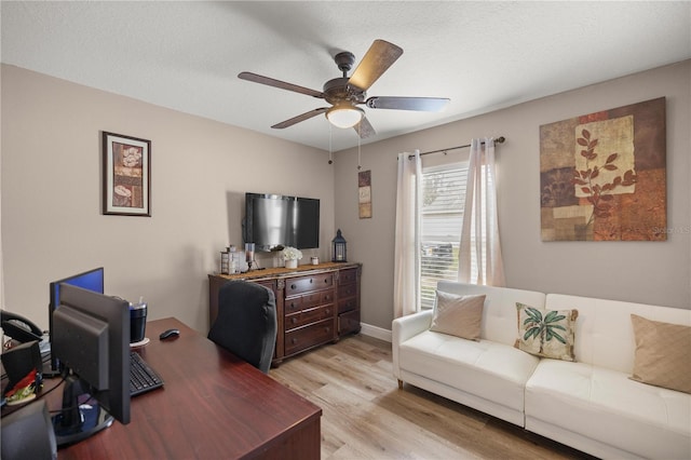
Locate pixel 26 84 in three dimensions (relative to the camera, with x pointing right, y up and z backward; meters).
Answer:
(-2.31, 1.05, -2.18)

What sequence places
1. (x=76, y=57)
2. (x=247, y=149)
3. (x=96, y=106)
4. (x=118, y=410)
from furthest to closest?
1. (x=247, y=149)
2. (x=96, y=106)
3. (x=76, y=57)
4. (x=118, y=410)

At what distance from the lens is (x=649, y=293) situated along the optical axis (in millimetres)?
2230

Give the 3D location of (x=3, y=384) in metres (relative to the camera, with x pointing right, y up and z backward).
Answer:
(-1.29, -0.59, -1.14)

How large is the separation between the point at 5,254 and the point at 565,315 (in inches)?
160

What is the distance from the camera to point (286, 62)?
2.11m

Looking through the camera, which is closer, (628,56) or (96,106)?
(628,56)

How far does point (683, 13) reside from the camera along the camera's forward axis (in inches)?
65.6

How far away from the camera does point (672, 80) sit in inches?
84.5

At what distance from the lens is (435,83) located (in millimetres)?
2438

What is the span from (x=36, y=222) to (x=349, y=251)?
3.12 metres

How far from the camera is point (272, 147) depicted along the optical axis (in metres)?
3.74

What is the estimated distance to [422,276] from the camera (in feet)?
11.6

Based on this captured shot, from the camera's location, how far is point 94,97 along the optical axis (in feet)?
8.08

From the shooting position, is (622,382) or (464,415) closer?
(622,382)

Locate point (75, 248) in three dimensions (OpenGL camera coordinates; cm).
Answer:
(-213, -15, -237)

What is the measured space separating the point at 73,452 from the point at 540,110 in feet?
11.6

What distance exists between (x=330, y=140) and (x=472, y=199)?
1942mm

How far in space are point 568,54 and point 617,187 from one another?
1079mm

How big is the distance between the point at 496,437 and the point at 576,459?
43cm

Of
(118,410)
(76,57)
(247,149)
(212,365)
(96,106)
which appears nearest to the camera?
(118,410)

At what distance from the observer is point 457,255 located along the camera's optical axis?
10.7ft

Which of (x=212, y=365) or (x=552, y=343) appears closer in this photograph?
(x=212, y=365)
